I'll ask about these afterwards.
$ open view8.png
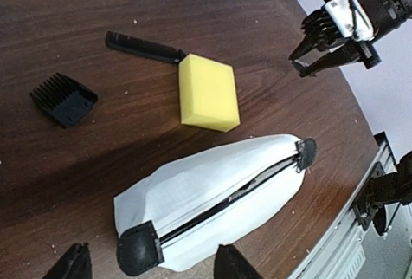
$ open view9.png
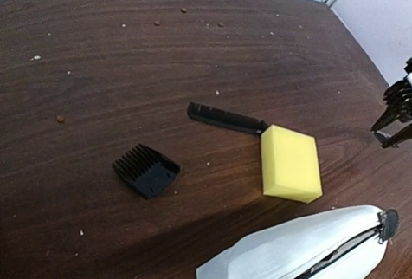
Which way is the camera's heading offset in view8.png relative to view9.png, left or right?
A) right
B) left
A
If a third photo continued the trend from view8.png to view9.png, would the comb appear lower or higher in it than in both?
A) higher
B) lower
B
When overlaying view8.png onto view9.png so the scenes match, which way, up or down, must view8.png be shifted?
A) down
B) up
A
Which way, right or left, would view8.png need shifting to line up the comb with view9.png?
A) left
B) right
B
